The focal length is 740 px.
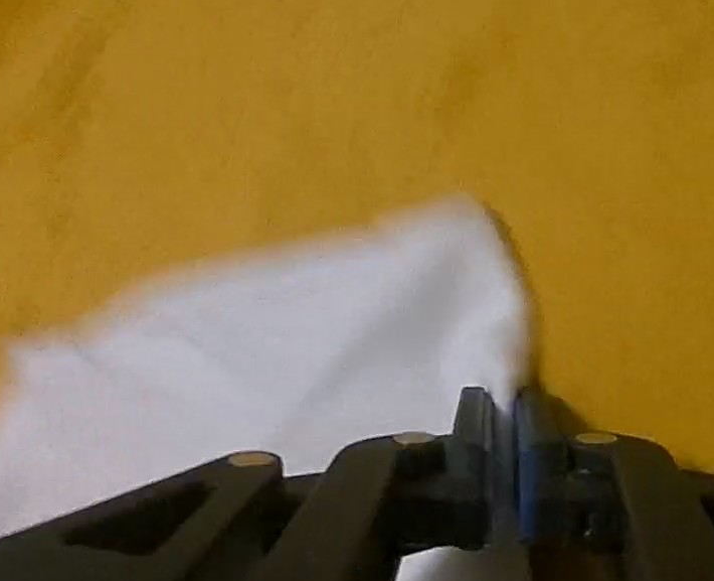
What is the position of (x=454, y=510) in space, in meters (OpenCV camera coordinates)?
(0.012, 0.029, 0.094)

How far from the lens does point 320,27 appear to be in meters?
0.322

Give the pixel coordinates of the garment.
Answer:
(290,344)

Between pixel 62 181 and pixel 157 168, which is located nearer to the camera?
pixel 157 168

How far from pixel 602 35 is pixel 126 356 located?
0.200 meters

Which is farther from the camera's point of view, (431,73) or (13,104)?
(13,104)

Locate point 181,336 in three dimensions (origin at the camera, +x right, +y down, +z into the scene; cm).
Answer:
(-6.1, 1.6, 25.4)

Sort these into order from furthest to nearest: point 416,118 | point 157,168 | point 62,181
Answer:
1. point 62,181
2. point 157,168
3. point 416,118

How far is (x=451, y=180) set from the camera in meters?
0.206

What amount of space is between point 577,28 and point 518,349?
105mm

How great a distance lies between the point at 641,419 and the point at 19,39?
100.4 centimetres

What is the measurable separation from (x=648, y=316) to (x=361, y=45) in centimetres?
18.7

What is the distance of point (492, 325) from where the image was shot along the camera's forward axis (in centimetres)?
16.6

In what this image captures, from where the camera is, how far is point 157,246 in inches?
12.25

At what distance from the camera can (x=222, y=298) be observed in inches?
9.76

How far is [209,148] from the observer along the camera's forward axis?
325 millimetres

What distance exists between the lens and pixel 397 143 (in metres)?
0.234

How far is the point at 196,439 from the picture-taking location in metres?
0.207
